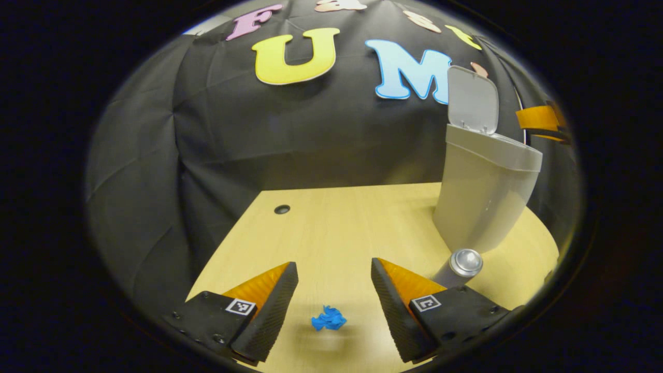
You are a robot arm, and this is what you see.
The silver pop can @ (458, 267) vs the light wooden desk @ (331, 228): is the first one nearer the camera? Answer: yes
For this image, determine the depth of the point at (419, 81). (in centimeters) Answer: Looking through the camera, the point at (419, 81) is about 40.1 cm away.
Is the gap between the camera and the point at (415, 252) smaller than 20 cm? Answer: no
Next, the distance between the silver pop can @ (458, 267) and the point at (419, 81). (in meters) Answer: distance from the silver pop can @ (458, 267) to the point at (419, 81) is roughly 0.631 m
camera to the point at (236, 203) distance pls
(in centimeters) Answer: The distance between the lens and the point at (236, 203) is 68.9 cm.
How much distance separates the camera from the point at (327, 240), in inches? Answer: The depth of the point at (327, 240) is 15.5 in.
